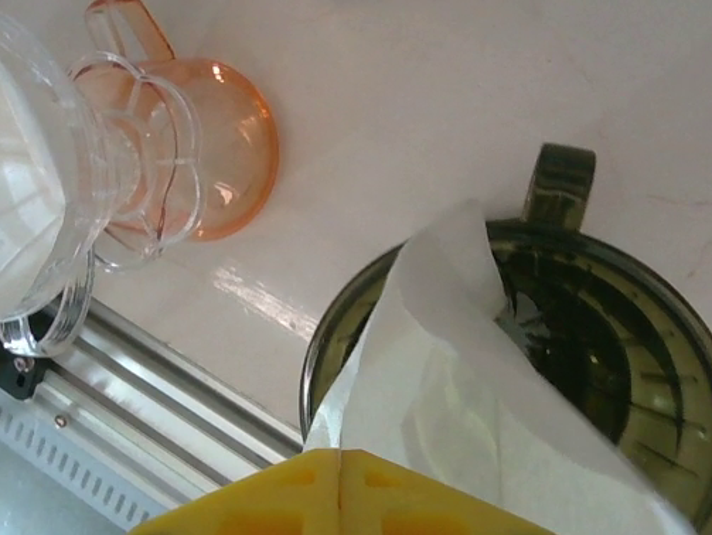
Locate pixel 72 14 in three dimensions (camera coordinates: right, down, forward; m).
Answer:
(-0.179, -0.160, 0.345)

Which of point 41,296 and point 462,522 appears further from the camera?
point 41,296

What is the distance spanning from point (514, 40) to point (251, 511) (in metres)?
0.274

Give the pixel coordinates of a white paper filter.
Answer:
(450,363)

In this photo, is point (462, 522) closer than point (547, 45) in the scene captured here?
Yes

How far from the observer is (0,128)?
213mm

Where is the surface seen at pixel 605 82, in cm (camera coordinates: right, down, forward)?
(12.1, -9.0, 27.5)

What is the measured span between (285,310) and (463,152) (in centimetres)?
13.8

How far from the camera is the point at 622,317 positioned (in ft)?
0.470

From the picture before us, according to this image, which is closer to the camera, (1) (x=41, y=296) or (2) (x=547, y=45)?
(1) (x=41, y=296)

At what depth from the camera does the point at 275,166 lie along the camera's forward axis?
316 mm

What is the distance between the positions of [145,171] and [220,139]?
0.093m

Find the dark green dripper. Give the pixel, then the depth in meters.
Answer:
(677, 363), 0.134 meters

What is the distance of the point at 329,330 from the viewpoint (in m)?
0.151

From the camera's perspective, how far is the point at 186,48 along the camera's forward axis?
1.076ft

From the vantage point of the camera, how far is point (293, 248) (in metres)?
0.330

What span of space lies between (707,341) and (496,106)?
0.194m

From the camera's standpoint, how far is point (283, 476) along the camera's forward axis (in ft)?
0.256

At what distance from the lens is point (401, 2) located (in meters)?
0.294
